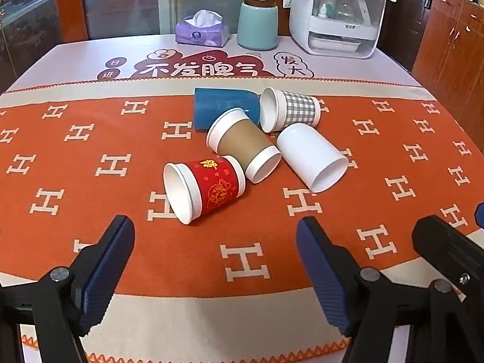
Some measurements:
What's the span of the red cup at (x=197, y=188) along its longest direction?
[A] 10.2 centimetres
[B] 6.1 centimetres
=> [A] 10.2 centimetres
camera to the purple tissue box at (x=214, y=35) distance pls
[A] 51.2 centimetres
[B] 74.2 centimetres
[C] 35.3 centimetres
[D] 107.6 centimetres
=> [B] 74.2 centimetres
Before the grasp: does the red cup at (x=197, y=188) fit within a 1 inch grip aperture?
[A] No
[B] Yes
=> [A] No
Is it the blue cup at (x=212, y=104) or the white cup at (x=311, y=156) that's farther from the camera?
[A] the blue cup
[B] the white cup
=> [A] the blue cup
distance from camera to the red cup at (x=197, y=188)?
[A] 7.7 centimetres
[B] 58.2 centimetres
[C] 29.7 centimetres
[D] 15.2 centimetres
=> [C] 29.7 centimetres
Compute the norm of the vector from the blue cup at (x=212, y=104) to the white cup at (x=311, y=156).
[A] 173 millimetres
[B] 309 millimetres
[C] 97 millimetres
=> [A] 173 millimetres
